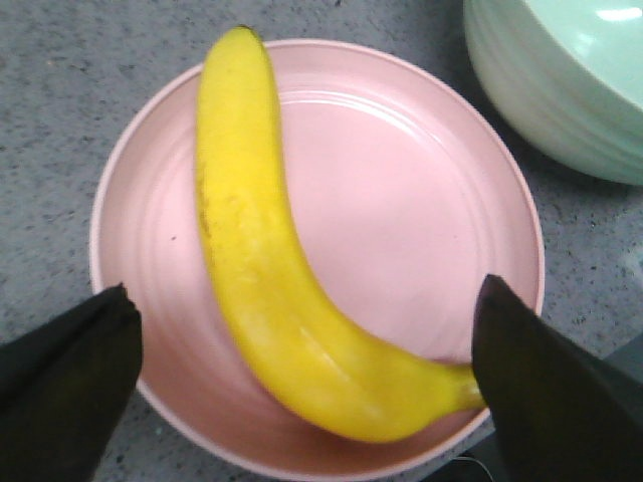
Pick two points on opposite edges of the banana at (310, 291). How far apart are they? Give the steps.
Real span ~ 14.9 cm
Opposite edges: (197, 113), (404, 437)
Span in pixels = sqrt((404 - 197)**2 + (437 - 113)**2) = 384 px
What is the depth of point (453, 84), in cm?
28.1
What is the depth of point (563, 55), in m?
0.177
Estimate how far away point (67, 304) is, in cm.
20.5
